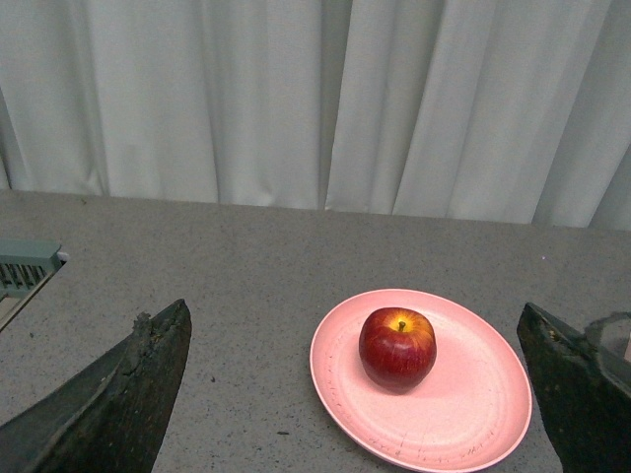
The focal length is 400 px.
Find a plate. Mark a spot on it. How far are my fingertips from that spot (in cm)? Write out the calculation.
Where the fingertips would meet: pixel (354, 314), depth: about 10.2 cm
Plate: pixel (463, 419), depth: about 38.4 cm
Forward = object depth - fingertip depth = 38.4 - 10.2 = 28.2 cm
Right of the fingertips: about 13.6 cm
Down from the fingertips: about 15.5 cm
Total distance = sqrt(forward^2 + right^2 + down^2) = sqrt(28.2^2 + 13.6^2 + 15.5^2) = 34.9 cm
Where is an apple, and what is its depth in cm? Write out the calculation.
Pixel: (397, 339)
Edges: (397, 307), (397, 390)
Size in the image = 390 - 307 = 83 px
Physical size: about 8.1 cm
Distance from the camera = focal length * physical size / size in the image = 400 * 8.1 / 83 = 39.0 cm
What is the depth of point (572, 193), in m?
0.721
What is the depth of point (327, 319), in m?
0.459
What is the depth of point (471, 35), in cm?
56.1
